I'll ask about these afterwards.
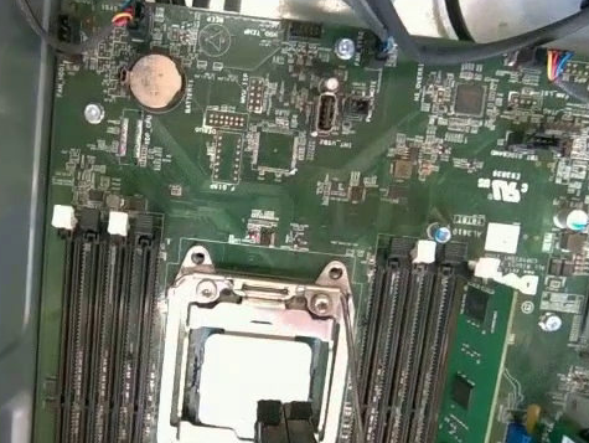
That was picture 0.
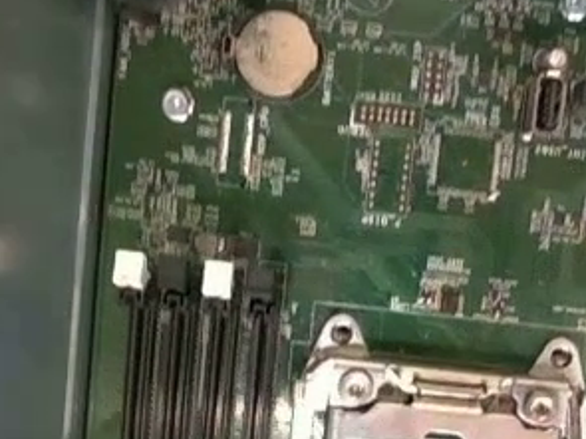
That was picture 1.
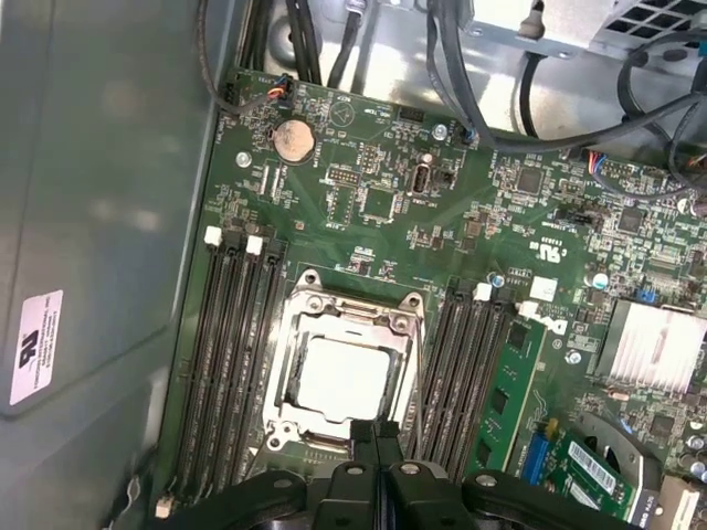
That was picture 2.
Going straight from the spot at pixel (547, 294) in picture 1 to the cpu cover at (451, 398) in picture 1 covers 1.4 inches.
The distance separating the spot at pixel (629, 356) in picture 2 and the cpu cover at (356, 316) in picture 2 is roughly 5.7 inches.
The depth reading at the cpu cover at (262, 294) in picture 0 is 7.7 inches.
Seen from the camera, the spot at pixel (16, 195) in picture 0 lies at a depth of 6.7 inches.
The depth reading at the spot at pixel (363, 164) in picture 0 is 7.8 inches.
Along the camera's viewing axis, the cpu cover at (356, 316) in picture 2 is 8.9 inches out.
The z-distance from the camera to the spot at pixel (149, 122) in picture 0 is 7.5 inches.
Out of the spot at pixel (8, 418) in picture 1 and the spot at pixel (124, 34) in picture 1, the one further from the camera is the spot at pixel (124, 34) in picture 1.
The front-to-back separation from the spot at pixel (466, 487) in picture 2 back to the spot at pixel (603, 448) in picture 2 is 3.5 inches.
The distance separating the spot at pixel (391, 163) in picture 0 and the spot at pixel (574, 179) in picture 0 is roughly 3.0 inches.
